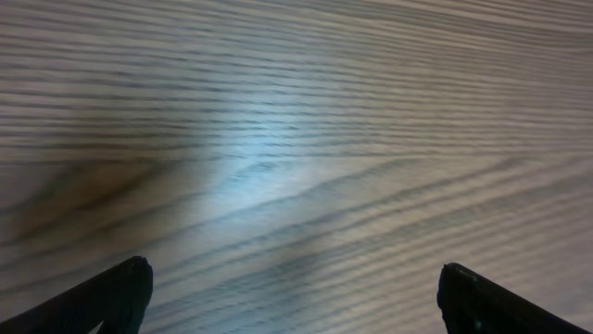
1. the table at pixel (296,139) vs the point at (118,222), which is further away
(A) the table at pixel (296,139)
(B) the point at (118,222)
A
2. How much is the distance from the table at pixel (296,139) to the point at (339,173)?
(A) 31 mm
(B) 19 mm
A
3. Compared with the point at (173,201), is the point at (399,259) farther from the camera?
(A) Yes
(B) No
A
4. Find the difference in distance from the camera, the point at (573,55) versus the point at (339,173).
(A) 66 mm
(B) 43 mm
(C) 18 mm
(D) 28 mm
A
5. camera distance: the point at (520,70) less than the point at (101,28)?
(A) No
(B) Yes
A
